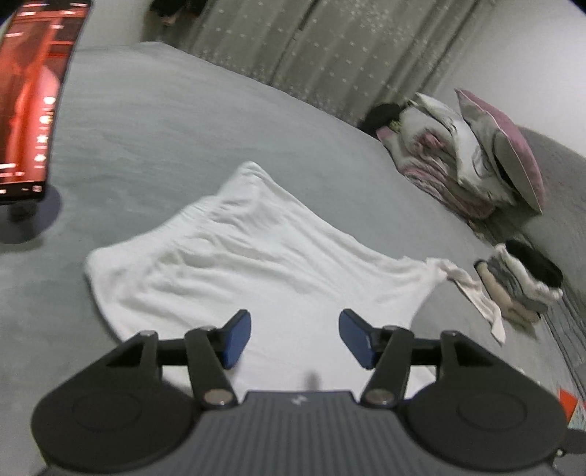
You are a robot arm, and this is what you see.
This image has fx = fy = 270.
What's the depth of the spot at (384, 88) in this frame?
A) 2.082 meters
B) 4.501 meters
A
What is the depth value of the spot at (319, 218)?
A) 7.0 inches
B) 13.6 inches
B
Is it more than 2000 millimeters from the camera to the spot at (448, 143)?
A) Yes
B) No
B
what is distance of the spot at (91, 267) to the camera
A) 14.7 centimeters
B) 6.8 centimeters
A
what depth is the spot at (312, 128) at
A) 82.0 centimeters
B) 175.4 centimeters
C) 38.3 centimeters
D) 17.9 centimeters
A
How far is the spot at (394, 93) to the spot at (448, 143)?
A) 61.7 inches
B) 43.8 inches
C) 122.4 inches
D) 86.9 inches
A
